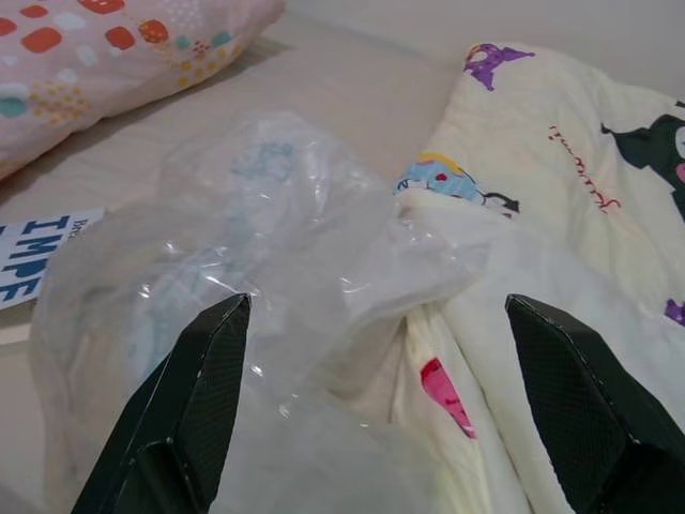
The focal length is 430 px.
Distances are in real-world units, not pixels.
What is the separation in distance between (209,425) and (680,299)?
21.98 inches

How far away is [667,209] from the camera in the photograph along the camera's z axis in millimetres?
581

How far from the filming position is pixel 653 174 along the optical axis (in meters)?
0.61

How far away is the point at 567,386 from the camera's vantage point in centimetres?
8.4

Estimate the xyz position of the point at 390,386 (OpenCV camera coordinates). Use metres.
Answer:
(0.037, 0.104, 0.339)

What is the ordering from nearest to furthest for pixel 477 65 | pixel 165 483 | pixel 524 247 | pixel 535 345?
pixel 165 483 < pixel 535 345 < pixel 524 247 < pixel 477 65

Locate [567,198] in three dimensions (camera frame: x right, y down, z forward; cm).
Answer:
(29.3, -7.0, 56.1)

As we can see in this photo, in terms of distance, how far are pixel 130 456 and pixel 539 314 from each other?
0.09 metres

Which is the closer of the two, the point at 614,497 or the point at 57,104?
the point at 614,497

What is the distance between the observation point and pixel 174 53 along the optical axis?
0.60 metres

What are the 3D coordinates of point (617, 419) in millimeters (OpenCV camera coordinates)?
(43, 26, 68)

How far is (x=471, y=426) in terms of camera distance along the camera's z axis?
297mm

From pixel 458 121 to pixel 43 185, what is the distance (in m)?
0.53

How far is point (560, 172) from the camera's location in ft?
1.88

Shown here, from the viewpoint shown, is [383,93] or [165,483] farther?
[383,93]

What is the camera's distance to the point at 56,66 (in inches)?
20.05

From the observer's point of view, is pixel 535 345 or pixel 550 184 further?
pixel 550 184

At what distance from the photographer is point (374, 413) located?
32.5 centimetres

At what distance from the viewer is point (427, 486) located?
0.28 metres

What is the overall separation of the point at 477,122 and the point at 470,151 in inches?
2.86

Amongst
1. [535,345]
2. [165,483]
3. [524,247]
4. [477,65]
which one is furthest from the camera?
[477,65]

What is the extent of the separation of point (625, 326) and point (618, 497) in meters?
0.40

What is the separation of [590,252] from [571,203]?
81 mm
